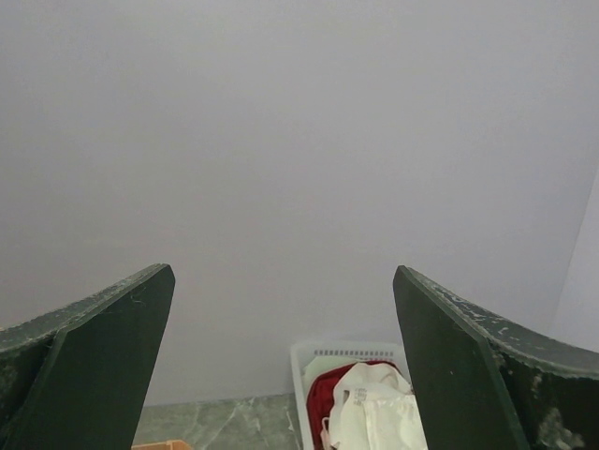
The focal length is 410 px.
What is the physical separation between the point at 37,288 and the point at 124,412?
65.0 centimetres

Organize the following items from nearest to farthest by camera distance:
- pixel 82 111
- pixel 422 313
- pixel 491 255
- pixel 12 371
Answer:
1. pixel 12 371
2. pixel 422 313
3. pixel 82 111
4. pixel 491 255

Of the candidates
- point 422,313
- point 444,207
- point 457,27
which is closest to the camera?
point 422,313

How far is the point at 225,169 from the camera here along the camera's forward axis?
0.666 metres

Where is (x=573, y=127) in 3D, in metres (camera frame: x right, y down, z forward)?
(0.555, -0.196, 0.813)

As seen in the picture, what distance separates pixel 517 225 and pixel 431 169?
24.9 centimetres

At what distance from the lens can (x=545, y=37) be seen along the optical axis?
0.744 metres

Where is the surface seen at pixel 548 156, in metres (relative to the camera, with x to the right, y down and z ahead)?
(0.508, -0.140, 0.817)

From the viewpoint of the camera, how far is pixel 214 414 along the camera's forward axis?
72.3 centimetres

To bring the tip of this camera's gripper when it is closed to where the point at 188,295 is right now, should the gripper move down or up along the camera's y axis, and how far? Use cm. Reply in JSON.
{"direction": "down", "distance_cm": 10.5}

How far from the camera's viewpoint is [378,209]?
755mm

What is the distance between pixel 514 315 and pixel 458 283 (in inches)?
7.32

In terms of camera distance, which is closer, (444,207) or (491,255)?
(444,207)

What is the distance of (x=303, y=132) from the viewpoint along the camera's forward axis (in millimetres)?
682

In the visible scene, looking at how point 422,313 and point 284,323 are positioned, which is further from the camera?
point 284,323

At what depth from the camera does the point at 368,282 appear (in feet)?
2.594

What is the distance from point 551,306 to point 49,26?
3.643ft

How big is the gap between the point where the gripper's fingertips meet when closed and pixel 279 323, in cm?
63.8

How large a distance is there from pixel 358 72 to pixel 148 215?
1.379 ft

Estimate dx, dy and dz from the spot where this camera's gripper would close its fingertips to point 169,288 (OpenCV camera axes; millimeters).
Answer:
(-42, 5, 1)

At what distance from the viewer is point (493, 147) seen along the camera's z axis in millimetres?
781

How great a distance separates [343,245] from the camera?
0.756 meters

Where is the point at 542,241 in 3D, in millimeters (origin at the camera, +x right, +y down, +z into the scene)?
(529, 36, 874)

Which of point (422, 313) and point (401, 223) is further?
point (401, 223)

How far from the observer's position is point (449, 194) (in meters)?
0.784

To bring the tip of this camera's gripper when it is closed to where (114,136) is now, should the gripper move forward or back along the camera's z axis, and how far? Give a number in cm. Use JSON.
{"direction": "forward", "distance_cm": 46.3}

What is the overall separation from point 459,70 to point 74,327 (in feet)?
2.545
